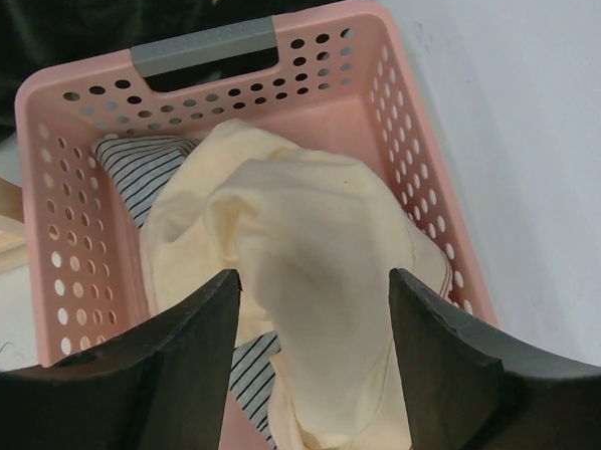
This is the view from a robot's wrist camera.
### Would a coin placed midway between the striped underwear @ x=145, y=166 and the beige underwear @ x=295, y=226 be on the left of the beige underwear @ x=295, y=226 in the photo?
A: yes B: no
A

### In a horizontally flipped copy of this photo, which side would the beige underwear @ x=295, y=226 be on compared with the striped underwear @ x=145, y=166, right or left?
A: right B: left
B

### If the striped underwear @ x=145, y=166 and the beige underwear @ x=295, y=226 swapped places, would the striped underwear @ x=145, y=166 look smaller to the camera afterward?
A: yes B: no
B

